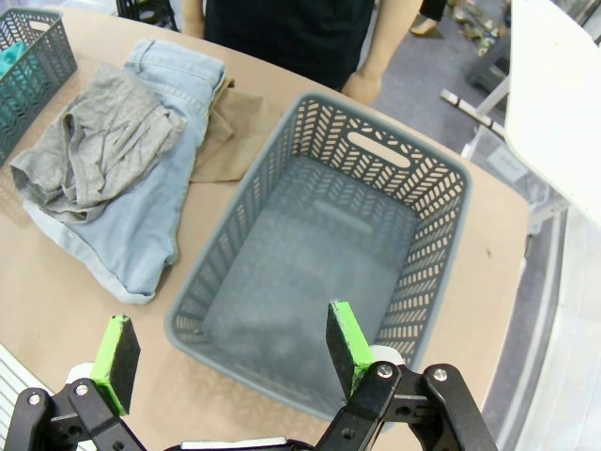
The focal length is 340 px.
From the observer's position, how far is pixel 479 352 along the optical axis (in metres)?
0.375

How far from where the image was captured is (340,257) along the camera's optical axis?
398mm

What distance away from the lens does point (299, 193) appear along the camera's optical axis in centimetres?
41.8

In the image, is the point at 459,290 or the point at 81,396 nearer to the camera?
the point at 81,396

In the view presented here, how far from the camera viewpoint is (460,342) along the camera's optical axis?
0.382 m

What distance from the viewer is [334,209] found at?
1.373ft

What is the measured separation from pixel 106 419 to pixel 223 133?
0.412 m

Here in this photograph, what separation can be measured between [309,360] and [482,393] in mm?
228

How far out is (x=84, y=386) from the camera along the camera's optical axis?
0.077 metres

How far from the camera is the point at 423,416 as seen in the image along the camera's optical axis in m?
0.089

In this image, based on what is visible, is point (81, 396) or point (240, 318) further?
point (240, 318)

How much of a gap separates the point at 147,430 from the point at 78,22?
0.743 metres

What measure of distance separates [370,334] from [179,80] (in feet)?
1.270

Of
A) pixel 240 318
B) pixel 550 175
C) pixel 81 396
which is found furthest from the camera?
pixel 550 175

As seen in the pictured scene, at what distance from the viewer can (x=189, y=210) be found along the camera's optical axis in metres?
0.424

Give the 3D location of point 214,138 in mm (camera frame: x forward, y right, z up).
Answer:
(434, -117, 124)

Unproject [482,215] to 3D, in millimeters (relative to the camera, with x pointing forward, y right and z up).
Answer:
(448, 261, 23)

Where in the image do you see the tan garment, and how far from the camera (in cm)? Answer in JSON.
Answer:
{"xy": [230, 141], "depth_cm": 44.0}
